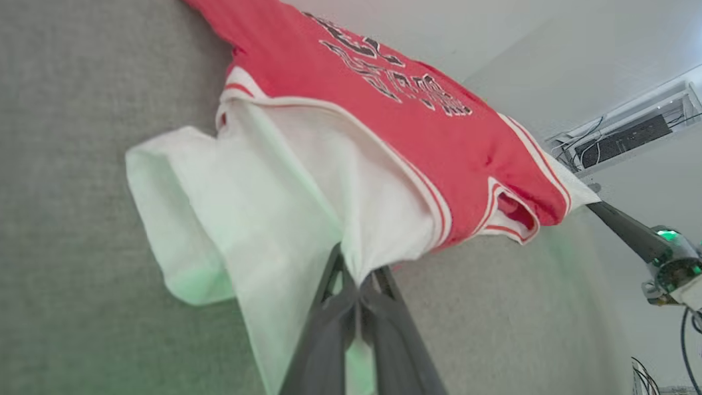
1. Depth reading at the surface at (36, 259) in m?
0.109 m
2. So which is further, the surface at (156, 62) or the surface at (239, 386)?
The surface at (156, 62)
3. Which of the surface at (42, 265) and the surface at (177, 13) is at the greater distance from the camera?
The surface at (177, 13)
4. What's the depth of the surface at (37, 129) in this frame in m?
0.126 m
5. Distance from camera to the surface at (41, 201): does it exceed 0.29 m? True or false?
False
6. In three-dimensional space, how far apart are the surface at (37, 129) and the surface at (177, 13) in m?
0.109 m
